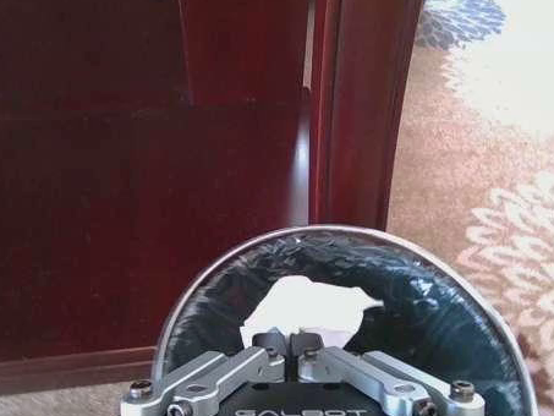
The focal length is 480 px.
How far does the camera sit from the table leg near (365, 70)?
Roughly 36.5 cm
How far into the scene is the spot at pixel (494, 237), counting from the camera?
Roughly 67.9 cm
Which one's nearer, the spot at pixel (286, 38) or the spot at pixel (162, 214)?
The spot at pixel (162, 214)
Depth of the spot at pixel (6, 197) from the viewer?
Roughly 63.0 cm
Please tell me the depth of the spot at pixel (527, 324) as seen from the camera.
Roughly 58.7 cm
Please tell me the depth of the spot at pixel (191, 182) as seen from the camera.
Roughly 65.7 cm
